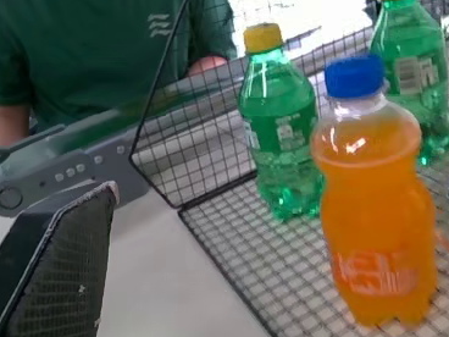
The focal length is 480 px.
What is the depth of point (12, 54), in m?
0.853
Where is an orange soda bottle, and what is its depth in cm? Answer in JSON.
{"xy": [381, 199], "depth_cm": 25.7}
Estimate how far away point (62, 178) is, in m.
0.466
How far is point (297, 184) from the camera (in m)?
0.398
